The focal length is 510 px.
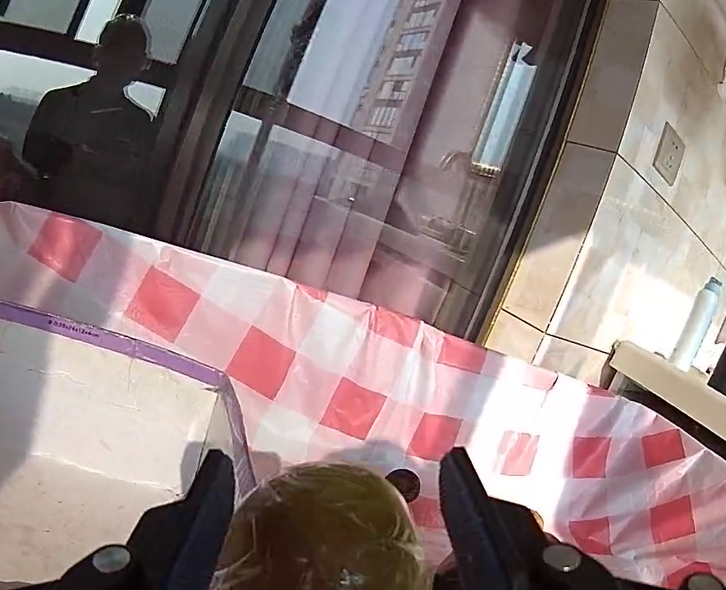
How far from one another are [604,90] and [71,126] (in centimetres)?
76.0

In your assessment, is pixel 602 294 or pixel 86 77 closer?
pixel 86 77

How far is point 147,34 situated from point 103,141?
0.442 ft

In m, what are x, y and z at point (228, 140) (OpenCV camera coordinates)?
(-0.151, -0.178, 0.546)

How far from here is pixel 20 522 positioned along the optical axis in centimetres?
25.6

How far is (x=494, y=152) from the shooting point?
2.639ft

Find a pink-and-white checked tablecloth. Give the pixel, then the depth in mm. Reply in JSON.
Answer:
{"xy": [341, 388], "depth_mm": 507}

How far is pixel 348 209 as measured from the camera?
795 millimetres

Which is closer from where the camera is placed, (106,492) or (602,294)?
(106,492)

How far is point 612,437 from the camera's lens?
0.585m

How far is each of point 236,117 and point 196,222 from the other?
129mm

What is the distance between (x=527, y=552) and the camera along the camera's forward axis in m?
0.077

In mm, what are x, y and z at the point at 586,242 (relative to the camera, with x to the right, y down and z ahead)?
(335, -83, 704)

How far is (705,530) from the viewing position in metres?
0.445

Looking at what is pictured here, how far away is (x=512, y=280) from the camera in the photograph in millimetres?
792

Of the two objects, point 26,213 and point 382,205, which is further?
point 382,205

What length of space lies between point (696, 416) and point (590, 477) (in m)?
0.257

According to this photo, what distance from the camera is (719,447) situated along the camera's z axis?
0.627 meters

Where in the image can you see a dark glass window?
[54, 43]
